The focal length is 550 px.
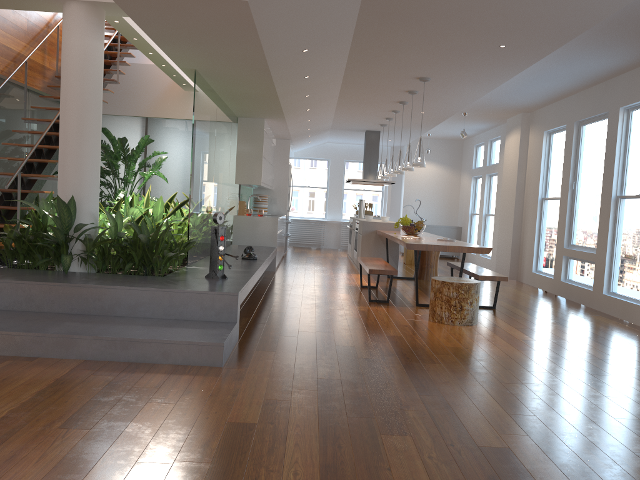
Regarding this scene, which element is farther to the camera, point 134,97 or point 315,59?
point 134,97

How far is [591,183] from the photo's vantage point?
22.8 ft

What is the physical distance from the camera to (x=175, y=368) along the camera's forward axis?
3375mm

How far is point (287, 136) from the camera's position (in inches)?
404

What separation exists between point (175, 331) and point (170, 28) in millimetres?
2195

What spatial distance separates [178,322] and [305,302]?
84.3 inches

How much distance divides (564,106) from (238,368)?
632cm

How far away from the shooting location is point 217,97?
6.52 meters

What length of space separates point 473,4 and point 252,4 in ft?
5.25

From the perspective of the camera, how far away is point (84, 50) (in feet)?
14.9

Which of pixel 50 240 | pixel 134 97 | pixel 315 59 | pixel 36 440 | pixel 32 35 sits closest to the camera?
pixel 36 440

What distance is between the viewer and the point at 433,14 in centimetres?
419

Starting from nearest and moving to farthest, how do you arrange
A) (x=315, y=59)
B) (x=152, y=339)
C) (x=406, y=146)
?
(x=152, y=339)
(x=315, y=59)
(x=406, y=146)

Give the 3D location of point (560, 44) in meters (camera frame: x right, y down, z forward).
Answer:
(2.06, -1.67, 4.74)

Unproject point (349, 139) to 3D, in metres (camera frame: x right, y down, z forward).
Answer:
(0.65, -2.23, 12.34)

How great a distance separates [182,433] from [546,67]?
5.56 meters

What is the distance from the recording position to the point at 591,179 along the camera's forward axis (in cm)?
696

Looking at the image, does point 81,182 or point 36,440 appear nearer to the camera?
point 36,440

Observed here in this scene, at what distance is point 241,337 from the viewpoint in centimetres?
422

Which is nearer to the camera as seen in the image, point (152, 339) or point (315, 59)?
point (152, 339)

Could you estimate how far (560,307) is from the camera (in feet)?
21.5

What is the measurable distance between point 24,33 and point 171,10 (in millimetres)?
3914

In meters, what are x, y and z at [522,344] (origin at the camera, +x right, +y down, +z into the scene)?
(1.66, 0.85, 4.55)
